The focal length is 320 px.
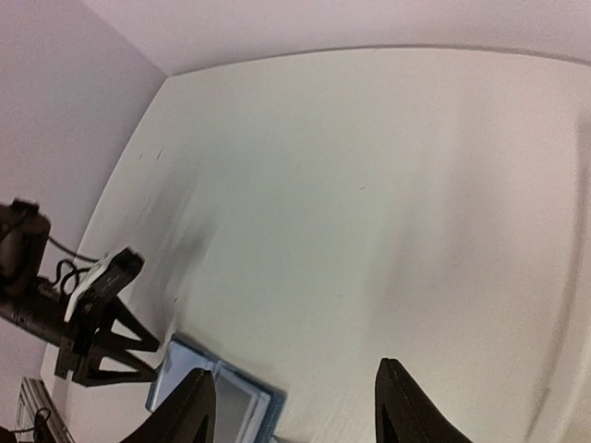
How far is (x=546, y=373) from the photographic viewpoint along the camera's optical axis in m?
0.157

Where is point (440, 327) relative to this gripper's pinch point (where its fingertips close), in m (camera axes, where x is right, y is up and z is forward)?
(0.115, -0.027, 0.118)

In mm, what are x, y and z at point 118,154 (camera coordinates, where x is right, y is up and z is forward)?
(-352, 140, 583)

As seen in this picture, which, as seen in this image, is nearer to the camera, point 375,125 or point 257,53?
point 375,125

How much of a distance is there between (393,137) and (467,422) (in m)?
0.257

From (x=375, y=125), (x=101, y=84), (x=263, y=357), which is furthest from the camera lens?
(x=101, y=84)

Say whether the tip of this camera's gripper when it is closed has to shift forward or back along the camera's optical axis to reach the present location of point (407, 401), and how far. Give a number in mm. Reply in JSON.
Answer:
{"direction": "back", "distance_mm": 26}

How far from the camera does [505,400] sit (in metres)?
0.166

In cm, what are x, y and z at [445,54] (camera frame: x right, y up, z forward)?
(17.7, 19.0, 29.6)

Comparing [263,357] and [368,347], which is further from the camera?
[263,357]

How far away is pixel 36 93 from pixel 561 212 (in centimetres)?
74.9

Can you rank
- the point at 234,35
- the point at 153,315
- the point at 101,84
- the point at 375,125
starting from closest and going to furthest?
the point at 375,125 → the point at 153,315 → the point at 234,35 → the point at 101,84

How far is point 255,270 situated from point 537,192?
271mm

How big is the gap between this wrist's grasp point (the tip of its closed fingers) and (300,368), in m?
0.175

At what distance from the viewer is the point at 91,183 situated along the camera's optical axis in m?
0.548

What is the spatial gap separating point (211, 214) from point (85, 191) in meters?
0.356

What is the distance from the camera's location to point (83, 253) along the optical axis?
0.514 metres

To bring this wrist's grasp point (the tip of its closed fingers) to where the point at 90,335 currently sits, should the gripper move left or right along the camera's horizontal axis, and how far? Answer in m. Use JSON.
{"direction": "left", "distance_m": 0.189}

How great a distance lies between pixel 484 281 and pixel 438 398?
0.094 meters

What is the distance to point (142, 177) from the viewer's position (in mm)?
492

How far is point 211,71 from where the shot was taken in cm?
52.0

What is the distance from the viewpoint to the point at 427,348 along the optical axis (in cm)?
21.1

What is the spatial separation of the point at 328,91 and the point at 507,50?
22.8 cm

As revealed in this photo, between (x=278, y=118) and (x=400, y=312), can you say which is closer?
(x=400, y=312)

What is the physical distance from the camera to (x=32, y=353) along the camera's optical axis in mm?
478

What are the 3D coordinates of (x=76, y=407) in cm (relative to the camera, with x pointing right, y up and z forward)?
(-35.4, -30.8, 38.3)

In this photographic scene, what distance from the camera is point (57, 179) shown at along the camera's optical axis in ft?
1.600
